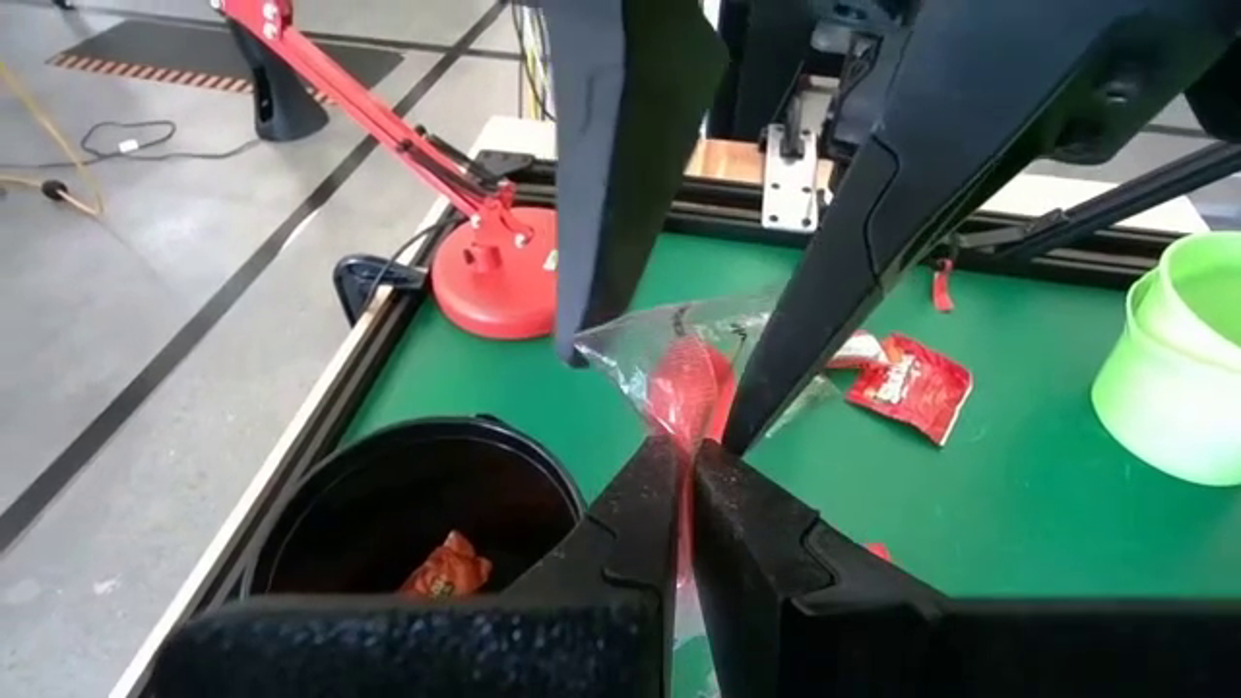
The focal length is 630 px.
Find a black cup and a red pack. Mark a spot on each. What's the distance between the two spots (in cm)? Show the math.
Black cup: at (446, 474), depth ≈ 33.9 cm
Red pack: at (912, 388), depth ≈ 46.8 cm
Offset in the image plane ≈ 31.3 cm
Depth offset = 46.8 - 33.9 = 12.9 cm
Total distance = √(offset in the image plane² + depth offset²) = √(31.3² + 12.9²) = 33.9 cm
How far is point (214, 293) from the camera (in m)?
1.765
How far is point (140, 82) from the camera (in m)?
2.574
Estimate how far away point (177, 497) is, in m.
1.331
